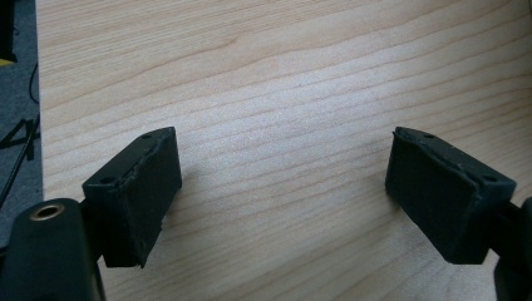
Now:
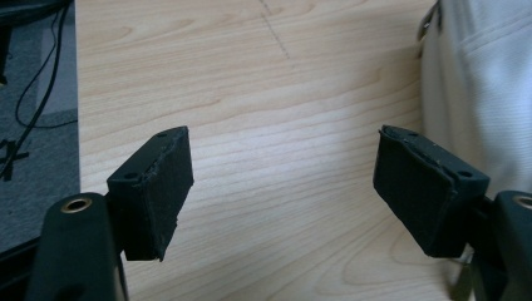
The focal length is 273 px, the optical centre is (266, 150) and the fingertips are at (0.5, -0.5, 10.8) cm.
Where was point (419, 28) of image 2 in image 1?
out of view
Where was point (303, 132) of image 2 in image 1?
[360, 78]
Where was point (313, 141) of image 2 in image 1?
[376, 90]
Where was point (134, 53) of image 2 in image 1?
out of view
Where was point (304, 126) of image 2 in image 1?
[361, 69]
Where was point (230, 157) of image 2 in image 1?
[256, 120]
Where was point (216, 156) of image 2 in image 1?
[235, 119]
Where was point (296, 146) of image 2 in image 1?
[352, 99]
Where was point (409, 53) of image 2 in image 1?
out of view
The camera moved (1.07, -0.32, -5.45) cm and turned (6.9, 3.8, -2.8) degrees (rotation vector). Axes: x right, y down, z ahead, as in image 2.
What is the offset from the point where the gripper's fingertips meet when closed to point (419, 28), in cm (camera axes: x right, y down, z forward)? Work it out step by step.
In image 1: out of view, so can't triangulate
Depth by eye: about 25.1 cm
Right of the camera: about 14.3 cm
Down from the camera: about -11.4 cm
Offset = (right, down, depth) - fingertips = (14.3, -11.4, 25.1) - (0.5, -0.5, 10.8) = (13.8, -10.9, 14.3) cm
Between the fingers? no
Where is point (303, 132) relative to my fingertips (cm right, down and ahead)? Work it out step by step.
In image 1: (360, 78)
Lens distortion: small
With the camera's turn undone = (360, 78) rotated by (-6.9, -3.8, 2.8) degrees = (341, 117)
Shift in x = 341 - 303 = 38 px
Pixels from centre = 341 - 266 = 75 px
Depth = (focal length * move right - pixels from centre * move ahead) / shift = (273 * 1.07 - 75 * (-5.45)) / 38 = (292.11 - (-408.75)) / 38 = 700.86 / 38 = 18.4 cm
Right of the camera = (x - centre x) * depth / focal length = (303 - 266) * 18.4 / 273 = 2.5 cm
Down from the camera = (y - centre y) * depth / focal length = (132 - 150) * 18.4 / 273 = -1.2 cm
Offset = (right, down, depth) - fingertips = (2.5, -1.2, 18.4) - (0.5, -0.5, 10.8) = (2.0, -0.7, 7.6) cm
Between the fingers? no
